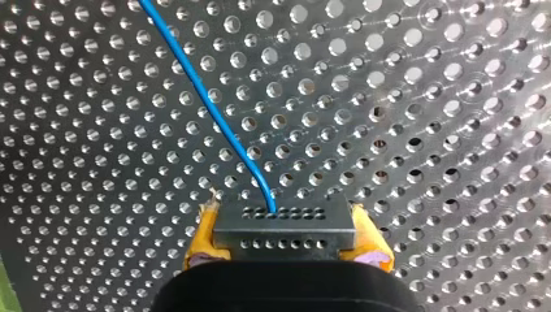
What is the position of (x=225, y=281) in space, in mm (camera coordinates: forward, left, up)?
(82, 11, -24)

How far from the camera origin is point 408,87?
21.9 centimetres

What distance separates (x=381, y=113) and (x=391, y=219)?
69 millimetres

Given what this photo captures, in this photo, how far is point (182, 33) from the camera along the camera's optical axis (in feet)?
0.79

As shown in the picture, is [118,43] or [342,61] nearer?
[342,61]

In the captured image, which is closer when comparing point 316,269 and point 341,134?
point 316,269

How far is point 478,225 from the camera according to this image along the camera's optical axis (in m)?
0.24

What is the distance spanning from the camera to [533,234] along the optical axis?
23.3 cm

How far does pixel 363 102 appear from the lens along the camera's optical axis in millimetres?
229

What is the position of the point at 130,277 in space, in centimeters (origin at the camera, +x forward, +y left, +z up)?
(33.0, 12.3, -9.3)

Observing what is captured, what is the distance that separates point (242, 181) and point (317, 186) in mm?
52

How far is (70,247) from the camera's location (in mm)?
335

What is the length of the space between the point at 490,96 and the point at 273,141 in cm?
12.5

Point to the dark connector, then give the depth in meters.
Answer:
(283, 238), 0.112 meters

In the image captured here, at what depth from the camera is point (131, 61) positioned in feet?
0.84

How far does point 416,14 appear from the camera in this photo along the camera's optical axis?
0.20 meters

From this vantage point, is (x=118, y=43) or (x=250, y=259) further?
(x=118, y=43)

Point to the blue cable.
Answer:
(215, 112)

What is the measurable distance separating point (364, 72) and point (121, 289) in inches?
10.75
